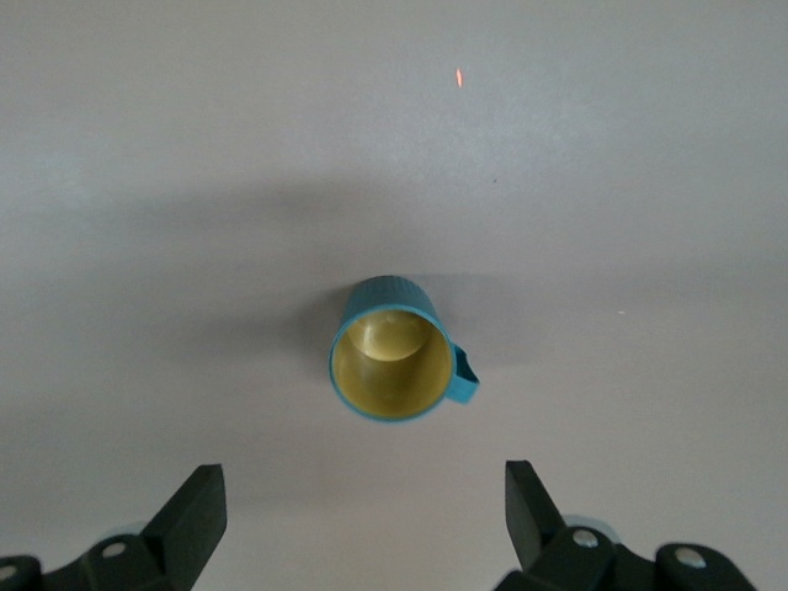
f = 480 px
With 130 millimeters more along my pointing direction, would I still be short of the cup at pixel [392, 366]?
[A] No
[B] Yes
[B]
